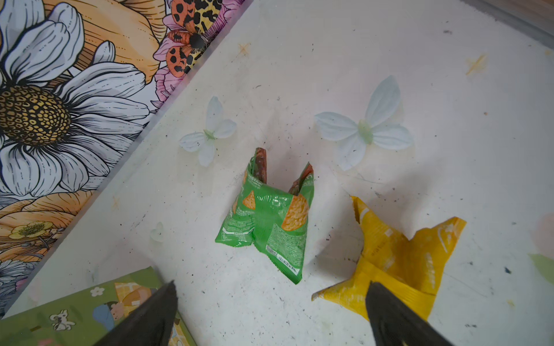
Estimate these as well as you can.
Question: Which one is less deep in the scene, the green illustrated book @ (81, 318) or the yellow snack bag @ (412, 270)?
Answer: The yellow snack bag.

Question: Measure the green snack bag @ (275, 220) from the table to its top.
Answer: 3.3 inches.

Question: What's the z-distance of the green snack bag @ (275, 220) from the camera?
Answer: 8.0 inches.

